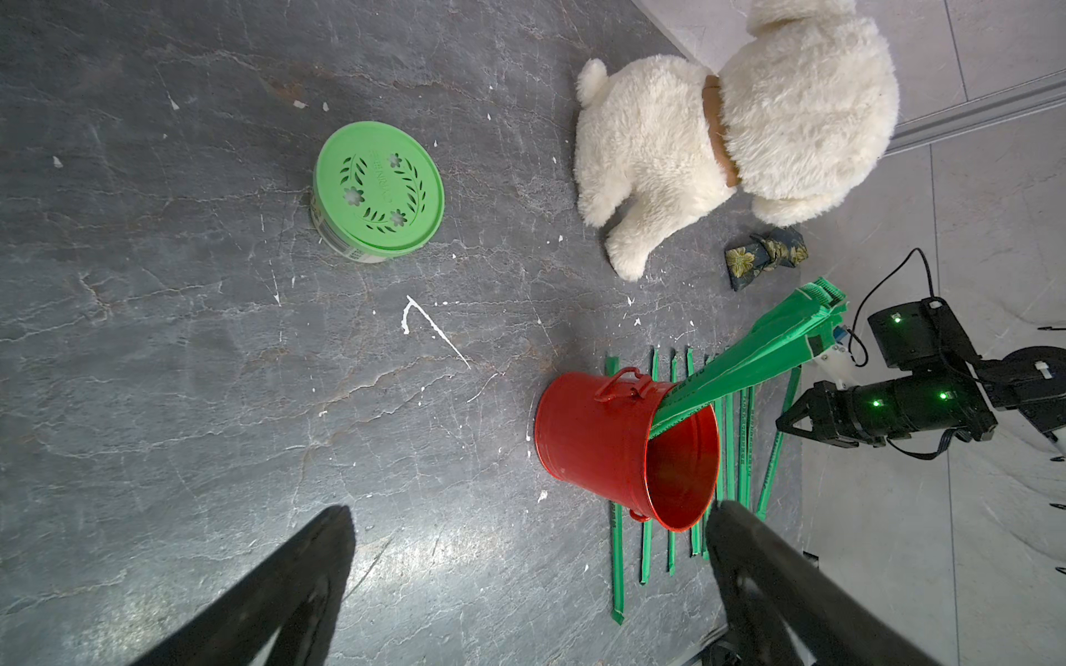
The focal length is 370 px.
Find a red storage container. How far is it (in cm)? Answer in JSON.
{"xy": [599, 438], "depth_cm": 25.8}
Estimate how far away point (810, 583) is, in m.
0.066
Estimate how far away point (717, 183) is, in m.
0.306
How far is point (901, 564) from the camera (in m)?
0.630
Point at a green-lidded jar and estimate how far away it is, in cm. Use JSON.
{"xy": [378, 190], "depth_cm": 20.2}
